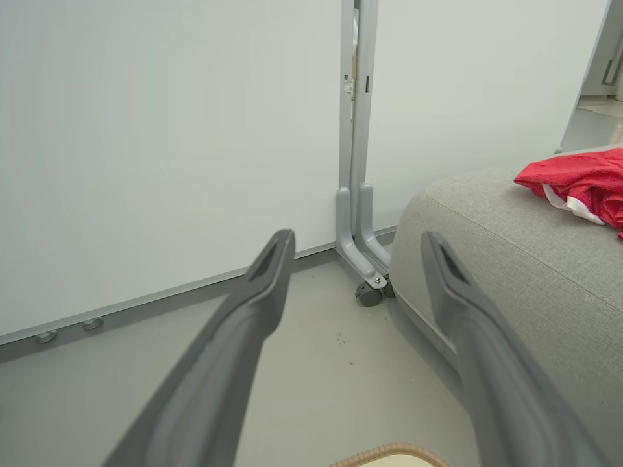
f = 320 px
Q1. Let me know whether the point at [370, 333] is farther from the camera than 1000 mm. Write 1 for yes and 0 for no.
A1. 0

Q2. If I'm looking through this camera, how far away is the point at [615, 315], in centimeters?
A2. 30.5 cm

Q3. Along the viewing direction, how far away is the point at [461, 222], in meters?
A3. 0.485 m

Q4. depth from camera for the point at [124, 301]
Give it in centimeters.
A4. 71.4 cm

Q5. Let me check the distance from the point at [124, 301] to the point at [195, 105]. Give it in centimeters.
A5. 43.7 cm

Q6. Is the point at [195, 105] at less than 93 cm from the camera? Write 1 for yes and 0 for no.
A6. 1

